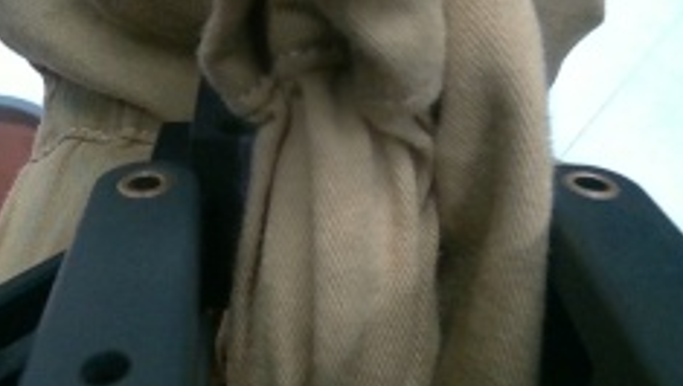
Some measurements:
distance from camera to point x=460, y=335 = 7.8 cm
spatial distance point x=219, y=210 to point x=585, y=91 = 33.2 cm
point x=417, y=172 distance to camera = 7.6 cm
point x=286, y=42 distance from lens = 7.6 cm
